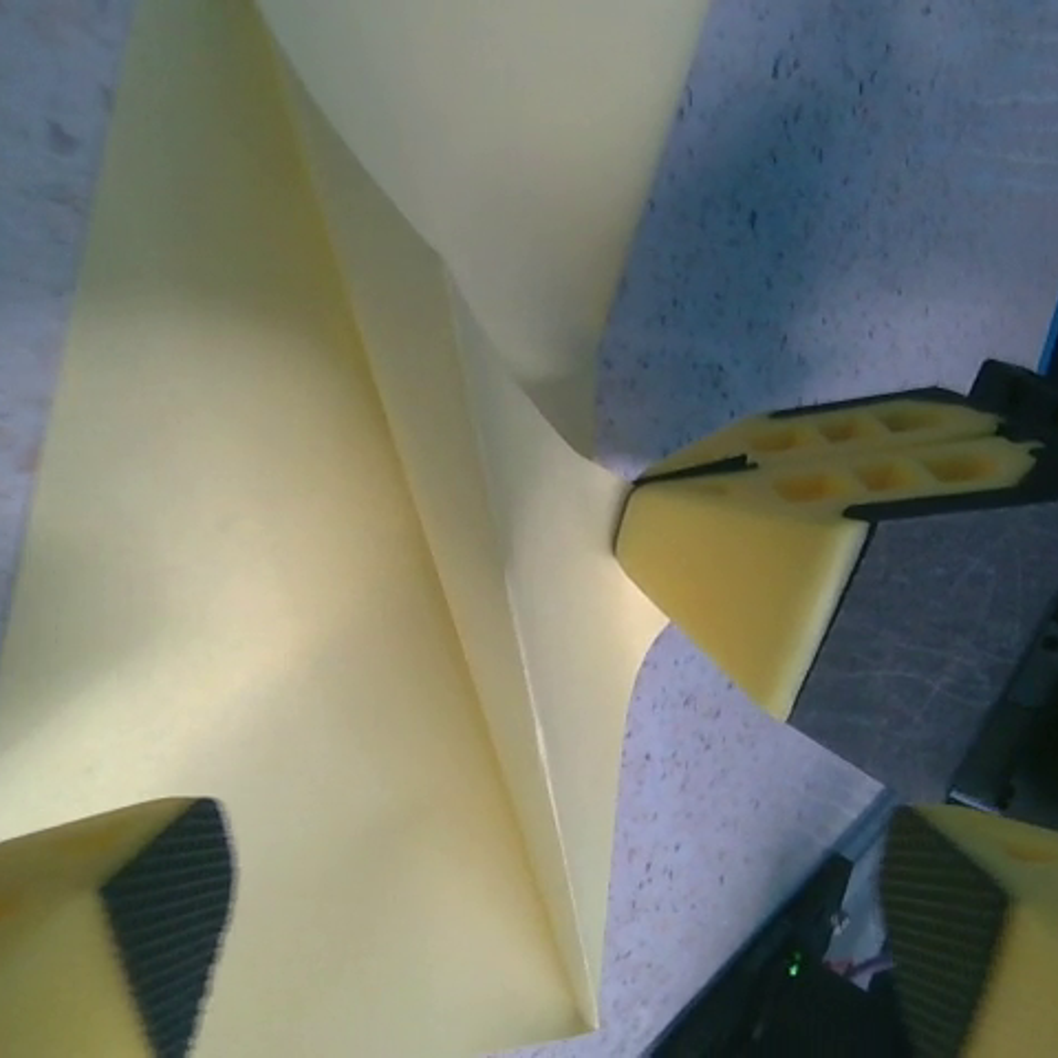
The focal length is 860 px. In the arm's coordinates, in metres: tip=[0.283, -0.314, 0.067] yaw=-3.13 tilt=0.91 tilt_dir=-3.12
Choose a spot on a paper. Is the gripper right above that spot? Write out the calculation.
Paper: pixel (342, 618)
Going straight down, the gripper lands at: (248, 655)
Gap right in the picture ≈ 0.016 m
Gap up in the picture ≈ -0.002 m
Picture right, in the arm's axes = (cos(yaw), sin(yaw)) = (cos(-3.13), sin(-3.13)) = (-1.000, -0.012)
Picture up, in the arm's axes = (-sin(yaw), cos(yaw)) = (0.012, -1.000)
Move = gap right × picture right + gap up × picture up = 0.016 × (-1.000, -0.012) + (-0.002) × (0.012, -1.000) = (-0.016, 0.002) m
New position = tip + move = (0.283, -0.314) + (-0.016, 0.002) = (0.267, -0.312) m
Length of the move = √((-0.016)² + 0.002²) = 0.016 m
Lined up (within 0.02 m)? 0.016 < 0.02, so yes
